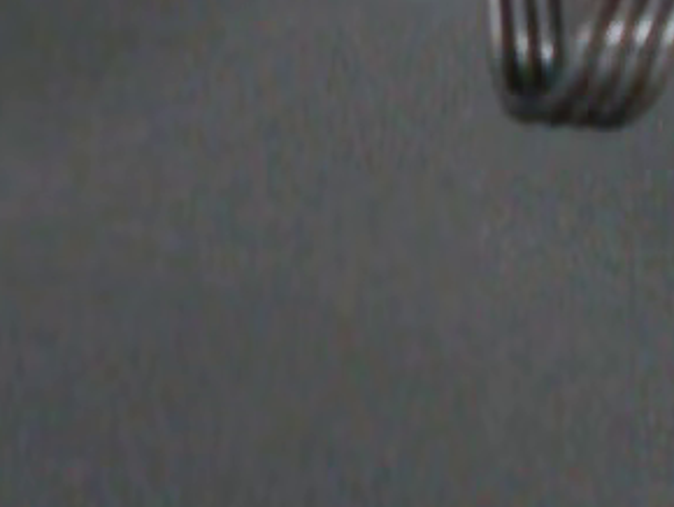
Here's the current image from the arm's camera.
Q1. Has the spot at (452,340) got more than 0.1 m of space between it and the camera? Return a boolean.
A1. true

Q2. What's the distance from my viewpoint to the spot at (280,36) in metres? Tell me briefly.
A2. About 0.274 m.

Q3. Find out if the spot at (633,463) is farther than 0.4 m from the camera
Return a boolean.
A3. false

Q4. Depth of the spot at (603,324) from the viewer in metres? Tell me briefly.
A4. 0.257 m.

Q5. What distance separates the spot at (226,33) from the camera in metres? Tell me briefly.
A5. Somewhere near 0.273 m.

Q6. What's the distance from my viewpoint to the spot at (56,56) in metres? Tell me briefly.
A6. I'd estimate 0.267 m.

